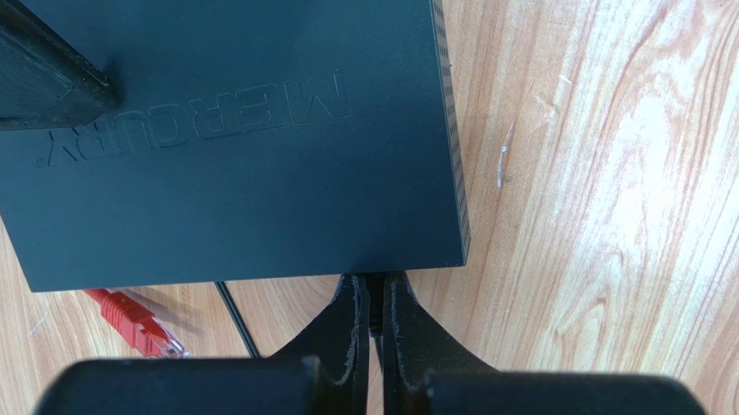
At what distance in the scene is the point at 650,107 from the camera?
0.387 feet

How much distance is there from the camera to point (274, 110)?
12.0 centimetres

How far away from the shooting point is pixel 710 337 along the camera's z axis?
0.422 ft

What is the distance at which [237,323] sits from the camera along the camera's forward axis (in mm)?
176

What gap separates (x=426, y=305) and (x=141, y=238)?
96 mm

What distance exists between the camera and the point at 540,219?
134 millimetres

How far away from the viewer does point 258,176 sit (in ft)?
0.416

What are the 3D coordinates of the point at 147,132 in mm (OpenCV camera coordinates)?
(-65, -22, 133)

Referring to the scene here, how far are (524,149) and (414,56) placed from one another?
4.5 cm

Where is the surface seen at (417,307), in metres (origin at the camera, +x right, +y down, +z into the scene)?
(0.011, 0.024, 0.104)

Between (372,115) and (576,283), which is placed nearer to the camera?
(372,115)

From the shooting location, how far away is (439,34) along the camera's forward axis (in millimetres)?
111

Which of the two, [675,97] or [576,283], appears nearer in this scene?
[675,97]

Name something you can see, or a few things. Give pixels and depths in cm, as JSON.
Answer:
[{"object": "dark grey switch", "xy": [234, 156], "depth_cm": 12.7}]

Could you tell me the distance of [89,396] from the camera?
1.23 inches

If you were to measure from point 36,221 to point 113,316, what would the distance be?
45mm

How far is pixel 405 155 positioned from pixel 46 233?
0.128 meters
